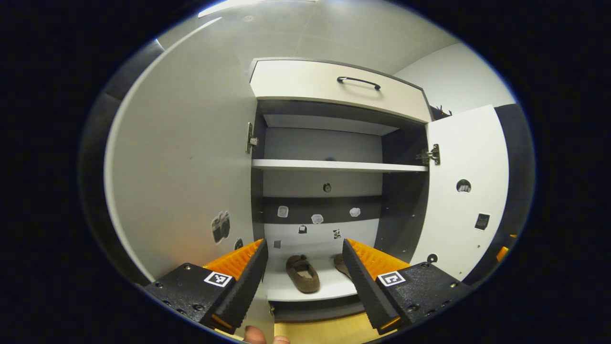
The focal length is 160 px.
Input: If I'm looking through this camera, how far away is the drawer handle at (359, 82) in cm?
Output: roughly 30.5cm
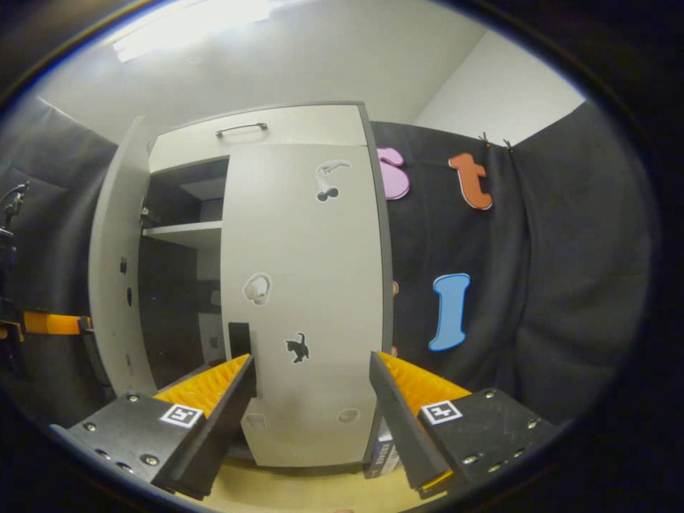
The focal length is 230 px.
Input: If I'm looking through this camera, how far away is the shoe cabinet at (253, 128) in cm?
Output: roughly 36.5cm
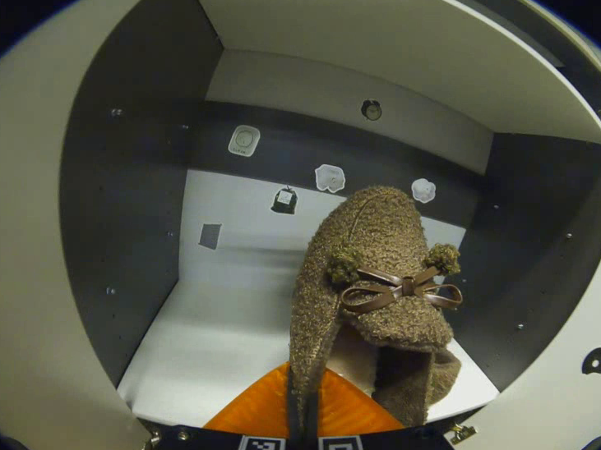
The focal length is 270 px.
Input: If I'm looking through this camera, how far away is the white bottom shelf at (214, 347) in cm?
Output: roughly 27.8cm
